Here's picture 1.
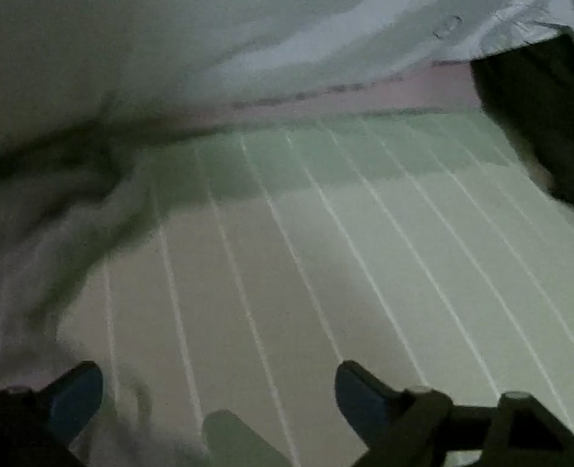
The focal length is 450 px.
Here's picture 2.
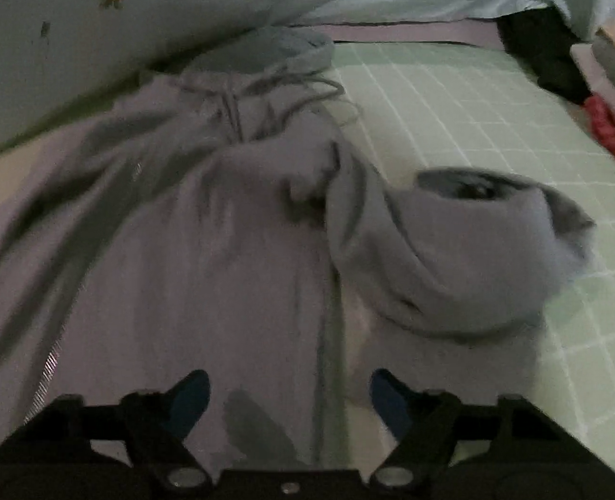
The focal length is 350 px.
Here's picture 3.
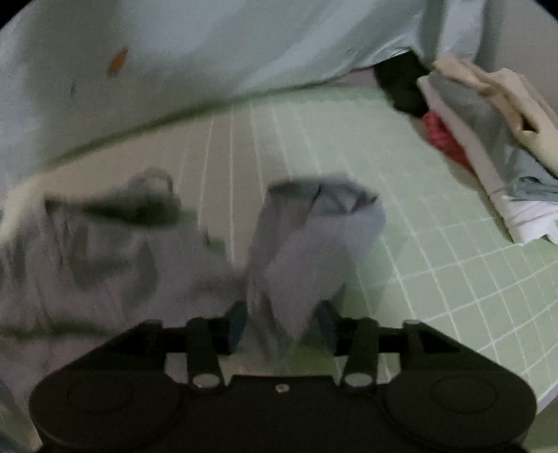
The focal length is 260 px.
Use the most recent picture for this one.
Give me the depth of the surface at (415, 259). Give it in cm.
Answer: 24.3
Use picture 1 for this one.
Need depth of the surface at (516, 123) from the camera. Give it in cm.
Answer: 39.9
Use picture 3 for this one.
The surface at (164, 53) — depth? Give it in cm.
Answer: 32.9
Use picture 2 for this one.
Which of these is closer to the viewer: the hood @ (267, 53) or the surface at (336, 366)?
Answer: surface at (336, 366)
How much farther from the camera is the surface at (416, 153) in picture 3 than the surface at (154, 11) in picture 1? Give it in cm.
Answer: 13.4
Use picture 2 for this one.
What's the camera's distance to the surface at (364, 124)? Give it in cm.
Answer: 28.8
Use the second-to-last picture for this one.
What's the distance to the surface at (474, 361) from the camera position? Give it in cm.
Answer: 15.0
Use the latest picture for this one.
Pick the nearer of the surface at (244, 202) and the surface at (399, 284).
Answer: surface at (399, 284)
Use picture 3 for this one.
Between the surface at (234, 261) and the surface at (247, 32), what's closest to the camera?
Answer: surface at (234, 261)
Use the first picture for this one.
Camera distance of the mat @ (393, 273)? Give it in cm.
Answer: 27.1
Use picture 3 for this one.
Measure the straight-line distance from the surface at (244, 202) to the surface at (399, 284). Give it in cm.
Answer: 19.6
